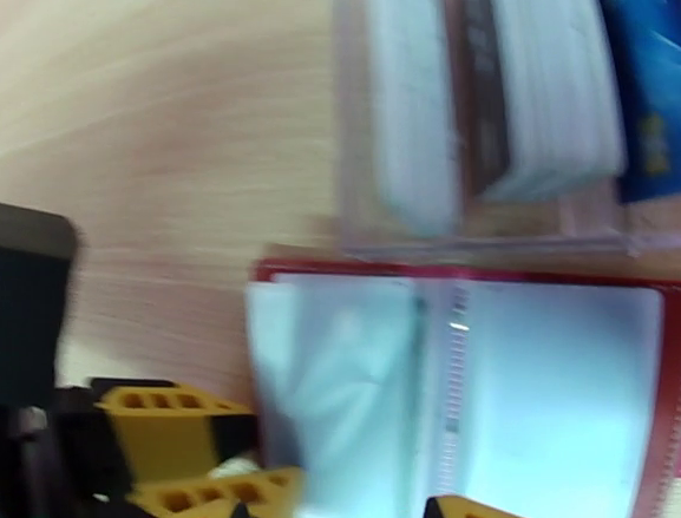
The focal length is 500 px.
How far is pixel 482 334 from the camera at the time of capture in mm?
145

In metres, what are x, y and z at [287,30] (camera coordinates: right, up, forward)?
(-0.021, 0.094, 0.187)

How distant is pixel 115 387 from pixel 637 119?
0.189 metres

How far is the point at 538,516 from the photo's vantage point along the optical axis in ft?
0.439

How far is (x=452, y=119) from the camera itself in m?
0.100

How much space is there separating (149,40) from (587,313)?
0.238 metres

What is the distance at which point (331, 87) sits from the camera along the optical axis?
17.7 centimetres

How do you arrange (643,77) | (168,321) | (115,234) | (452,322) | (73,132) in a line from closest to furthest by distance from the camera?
(643,77) < (452,322) < (168,321) < (115,234) < (73,132)

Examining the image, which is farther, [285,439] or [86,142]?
[86,142]

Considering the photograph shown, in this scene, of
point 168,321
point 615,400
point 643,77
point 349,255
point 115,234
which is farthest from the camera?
point 115,234

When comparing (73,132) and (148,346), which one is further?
(73,132)

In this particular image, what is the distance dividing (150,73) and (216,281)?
11.6 centimetres

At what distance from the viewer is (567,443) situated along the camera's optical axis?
0.429ft

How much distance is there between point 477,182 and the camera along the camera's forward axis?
0.328 feet

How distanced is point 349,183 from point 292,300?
0.151ft

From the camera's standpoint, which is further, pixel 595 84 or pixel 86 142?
pixel 86 142

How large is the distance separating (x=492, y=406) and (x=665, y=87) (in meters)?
0.106

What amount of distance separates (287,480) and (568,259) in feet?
0.377

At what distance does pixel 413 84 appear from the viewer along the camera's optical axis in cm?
10.2

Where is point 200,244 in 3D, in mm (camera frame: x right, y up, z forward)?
(-61, 6, 210)

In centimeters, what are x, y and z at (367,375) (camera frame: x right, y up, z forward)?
(0.9, -3.8, 16.1)

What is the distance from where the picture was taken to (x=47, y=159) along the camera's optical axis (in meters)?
0.284

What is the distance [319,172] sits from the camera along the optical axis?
7.11 inches
